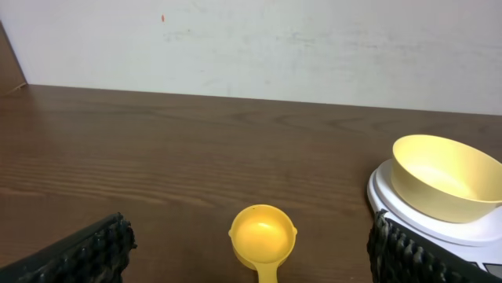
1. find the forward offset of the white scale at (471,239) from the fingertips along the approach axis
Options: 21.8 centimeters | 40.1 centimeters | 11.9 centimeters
11.9 centimeters
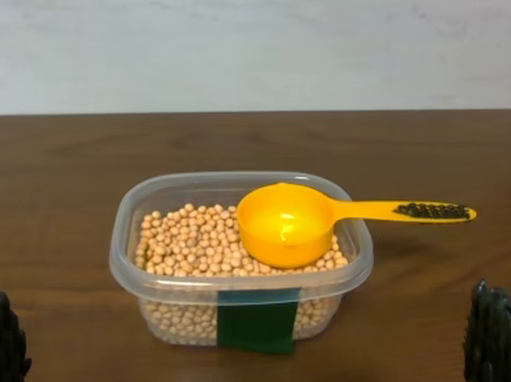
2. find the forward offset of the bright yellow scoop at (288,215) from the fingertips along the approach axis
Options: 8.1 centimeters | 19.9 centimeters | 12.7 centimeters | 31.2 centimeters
19.9 centimeters
